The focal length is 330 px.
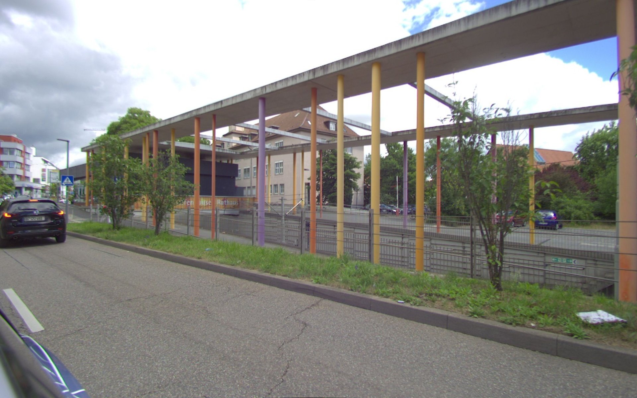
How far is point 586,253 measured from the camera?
50.1ft

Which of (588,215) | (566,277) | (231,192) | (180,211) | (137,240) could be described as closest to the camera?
(137,240)

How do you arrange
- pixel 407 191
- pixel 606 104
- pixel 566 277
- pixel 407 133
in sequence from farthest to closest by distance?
pixel 407 191
pixel 407 133
pixel 566 277
pixel 606 104

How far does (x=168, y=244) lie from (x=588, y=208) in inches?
1355

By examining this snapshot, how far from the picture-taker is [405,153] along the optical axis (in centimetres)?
5828

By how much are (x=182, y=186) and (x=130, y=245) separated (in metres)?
2.51

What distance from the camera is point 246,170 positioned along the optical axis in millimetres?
63283

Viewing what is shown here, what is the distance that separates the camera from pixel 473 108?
14.7 feet

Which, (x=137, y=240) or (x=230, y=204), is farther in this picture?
(x=230, y=204)

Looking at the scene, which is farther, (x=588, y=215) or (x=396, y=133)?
(x=588, y=215)

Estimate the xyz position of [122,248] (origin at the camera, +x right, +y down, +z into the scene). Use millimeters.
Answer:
(-5941, 1524, 10322)

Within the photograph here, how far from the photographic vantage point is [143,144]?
27.5m

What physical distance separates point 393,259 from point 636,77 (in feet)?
63.5

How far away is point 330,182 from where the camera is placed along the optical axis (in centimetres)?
3978

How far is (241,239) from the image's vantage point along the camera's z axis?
18.5 metres

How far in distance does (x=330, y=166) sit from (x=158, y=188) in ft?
100

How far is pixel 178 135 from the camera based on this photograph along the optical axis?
23.1 meters

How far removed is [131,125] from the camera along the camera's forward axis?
194 feet

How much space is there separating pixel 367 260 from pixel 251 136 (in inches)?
1806

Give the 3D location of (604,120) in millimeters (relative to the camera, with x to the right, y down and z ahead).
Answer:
(14599, -3769, 16601)

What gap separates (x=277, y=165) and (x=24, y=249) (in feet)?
145

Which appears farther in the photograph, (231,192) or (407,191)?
(407,191)

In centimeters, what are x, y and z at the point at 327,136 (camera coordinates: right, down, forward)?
(221, -955, 5269)
